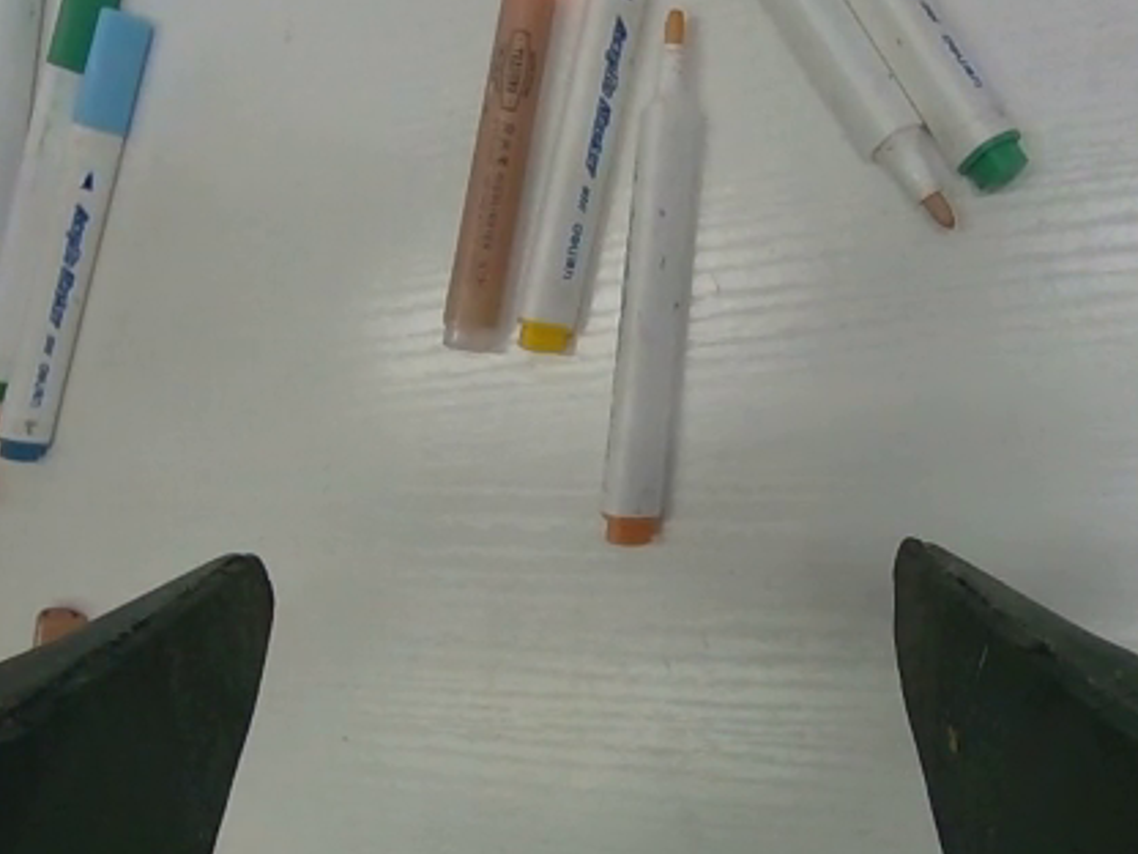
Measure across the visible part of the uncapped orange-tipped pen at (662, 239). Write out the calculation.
Actual size ≈ 11.2 cm
Endpoints: (632, 542), (685, 14)
Size in the image = sqrt((685 - 632)^2 + (542 - 14)^2) = 531 px
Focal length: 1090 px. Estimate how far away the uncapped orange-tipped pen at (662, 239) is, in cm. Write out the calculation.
Distance from the camera = focal length * actual size / size in the image = 1090 * 11.2 / 531 = 23.0 cm
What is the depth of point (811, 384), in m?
0.22
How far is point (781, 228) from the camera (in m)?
0.22
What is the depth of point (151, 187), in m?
0.28
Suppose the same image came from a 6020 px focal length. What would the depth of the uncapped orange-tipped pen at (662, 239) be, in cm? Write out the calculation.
Distance from the camera = focal length * actual size / size in the image = 6020 * 11.2 / 531 = 127.0 cm
